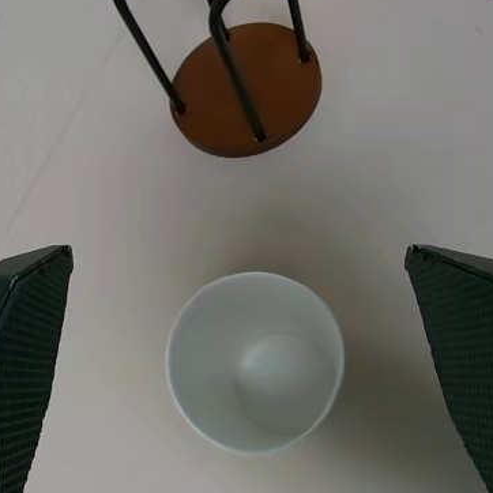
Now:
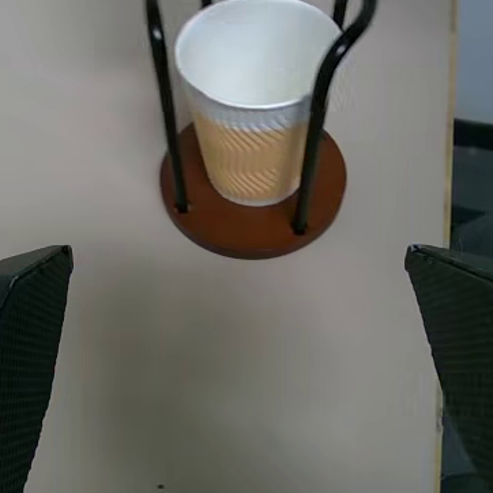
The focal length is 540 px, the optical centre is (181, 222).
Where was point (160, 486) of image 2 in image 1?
hidden
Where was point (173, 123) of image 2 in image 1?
moved
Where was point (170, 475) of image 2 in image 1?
hidden
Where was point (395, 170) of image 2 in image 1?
out of view
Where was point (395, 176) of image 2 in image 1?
out of view
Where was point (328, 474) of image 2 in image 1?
out of view
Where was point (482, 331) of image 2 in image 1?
on the gripper
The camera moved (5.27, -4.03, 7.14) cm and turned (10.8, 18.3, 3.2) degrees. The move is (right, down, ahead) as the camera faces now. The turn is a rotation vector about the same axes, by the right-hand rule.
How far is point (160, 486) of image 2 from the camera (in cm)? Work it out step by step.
Match in image 1: hidden, so can't triangulate
Estimated depth ≈ 22.8 cm
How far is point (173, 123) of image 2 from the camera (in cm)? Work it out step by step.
Match in image 1: it moved, so can't triangulate
Estimated depth ≈ 25.7 cm
